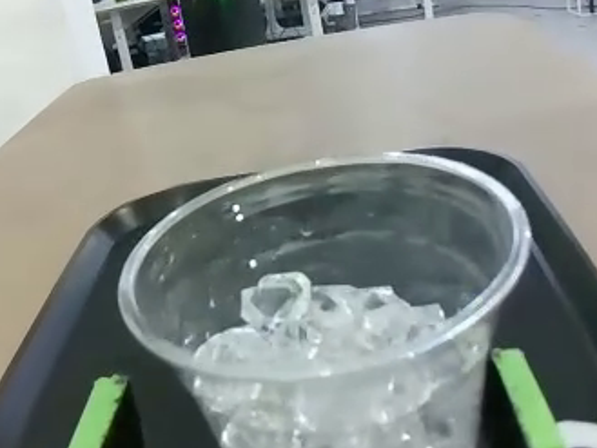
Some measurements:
Could you figure out which of pixel (267, 131) and pixel (352, 175) is farther away? Answer in a sentence.
Answer:
For pixel (267, 131) versus pixel (352, 175), the deeper object is pixel (267, 131).
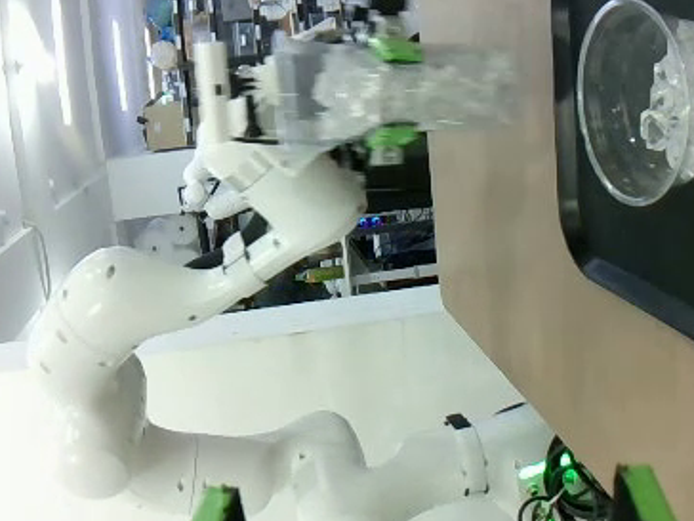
Could you figure out which of pixel (431, 304) and pixel (2, 77) is farther away? Answer in a sentence.
Answer:
For pixel (431, 304) versus pixel (2, 77), the deeper object is pixel (2, 77).
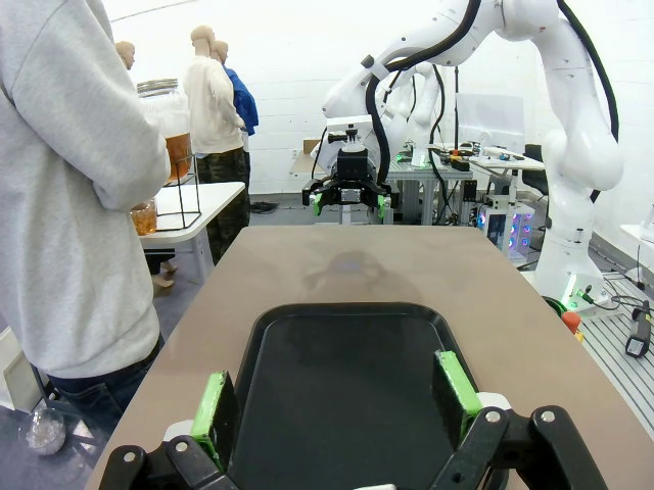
Could you figure out which of the black tray at (347, 356) and pixel (452, 254) is farther away? Answer in a sentence.
Answer:
For the black tray at (347, 356) versus pixel (452, 254), the deeper object is pixel (452, 254).
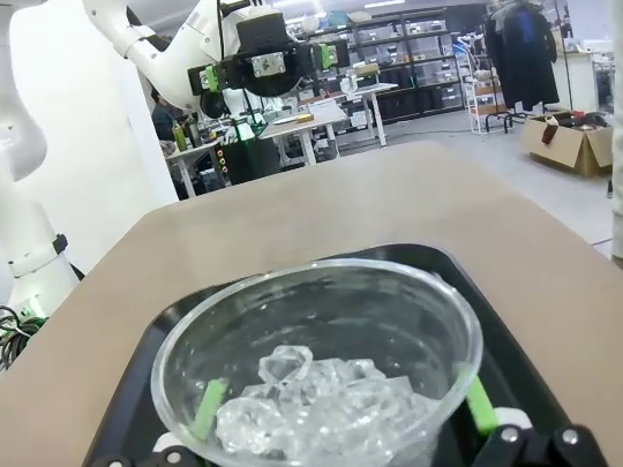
Could you figure out which of pixel (526, 458) and pixel (528, 105) is farther away? Answer in a sentence.
Answer:
For pixel (526, 458) versus pixel (528, 105), the deeper object is pixel (528, 105).
